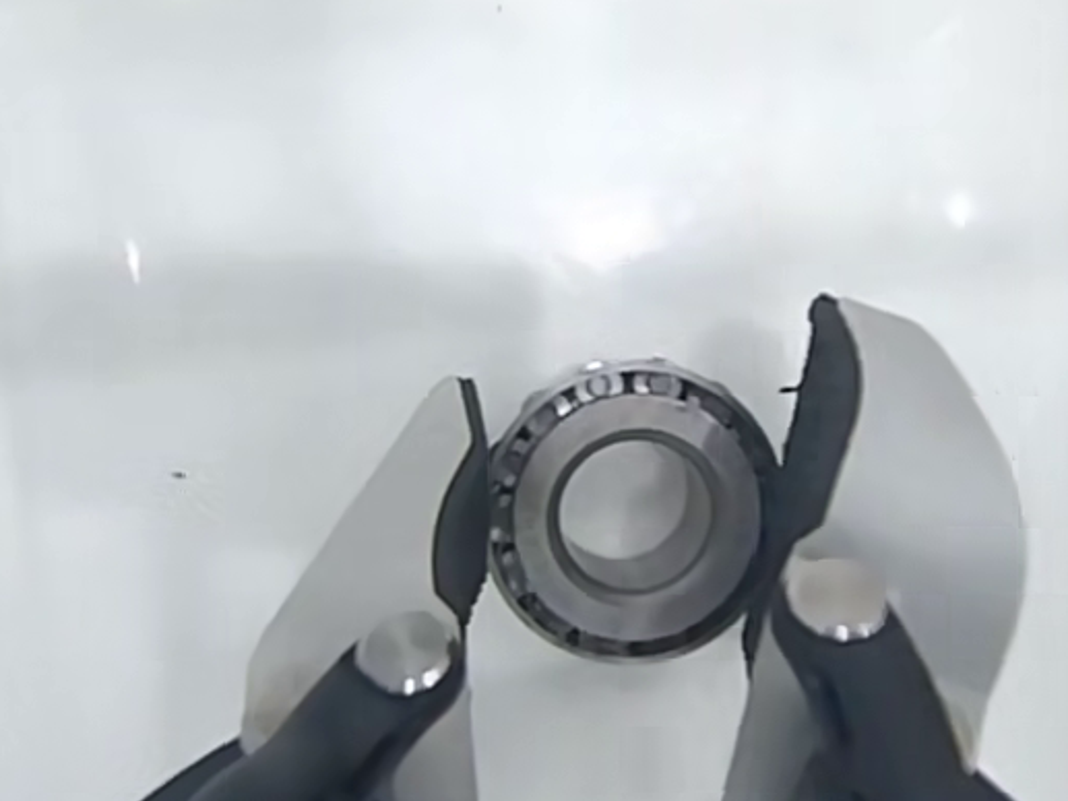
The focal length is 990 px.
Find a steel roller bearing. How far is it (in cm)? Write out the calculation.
Pixel: (635, 471)
Opposite edges: (632, 364), (632, 659)
Apparent span = 659 - 364 = 295 px
Real span ≈ 3.6 cm
Distance = focal length × real span / apparent span = 990 × 3.6 / 295 = 12.1 cm
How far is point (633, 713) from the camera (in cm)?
14.0
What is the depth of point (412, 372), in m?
0.134
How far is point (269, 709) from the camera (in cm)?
8.3
